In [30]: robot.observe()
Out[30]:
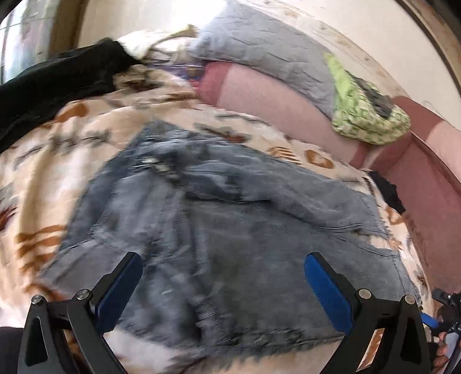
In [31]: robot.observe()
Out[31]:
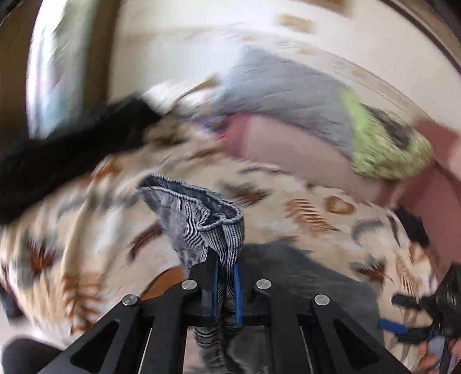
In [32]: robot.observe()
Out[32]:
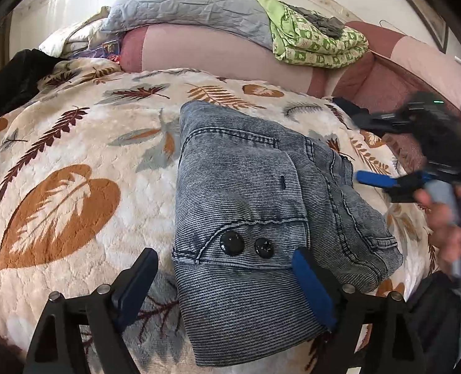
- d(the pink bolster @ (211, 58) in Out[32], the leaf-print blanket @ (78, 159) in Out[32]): 54 cm
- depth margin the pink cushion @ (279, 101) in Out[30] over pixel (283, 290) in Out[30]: 46 cm
